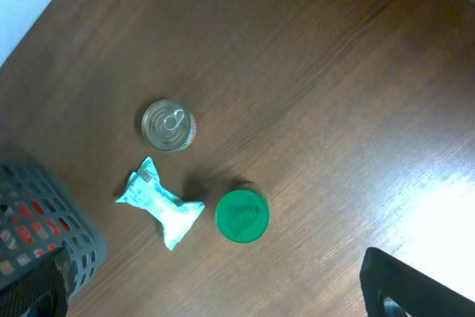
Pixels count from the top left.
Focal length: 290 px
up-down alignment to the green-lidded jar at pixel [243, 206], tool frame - down 13 cm
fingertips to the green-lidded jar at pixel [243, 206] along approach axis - 22 cm
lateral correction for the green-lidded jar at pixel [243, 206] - right
